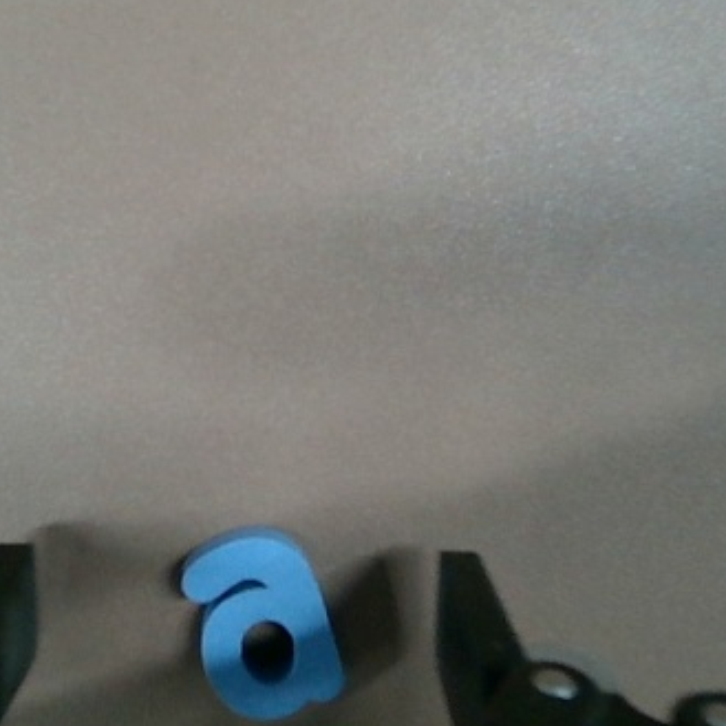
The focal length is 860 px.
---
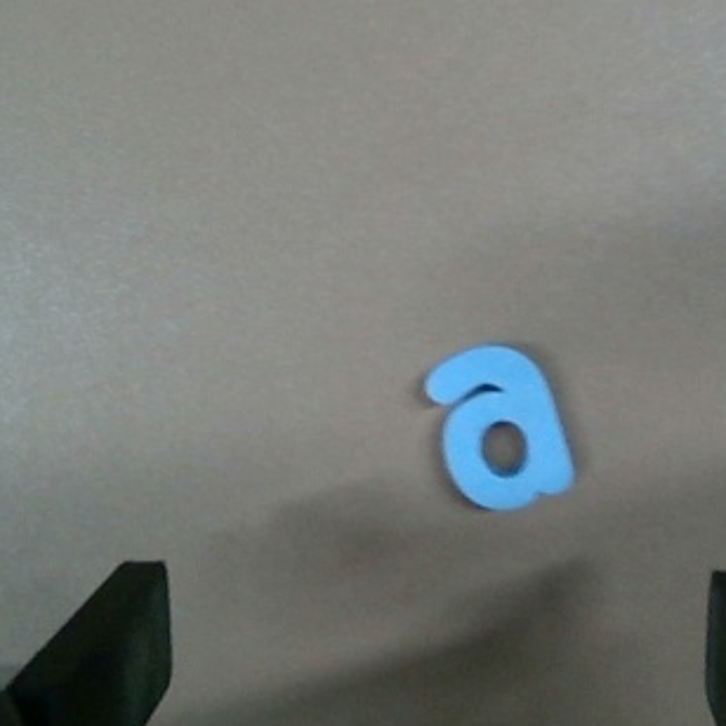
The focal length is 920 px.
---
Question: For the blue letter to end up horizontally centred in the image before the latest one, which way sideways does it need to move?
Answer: right

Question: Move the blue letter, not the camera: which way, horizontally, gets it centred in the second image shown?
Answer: left

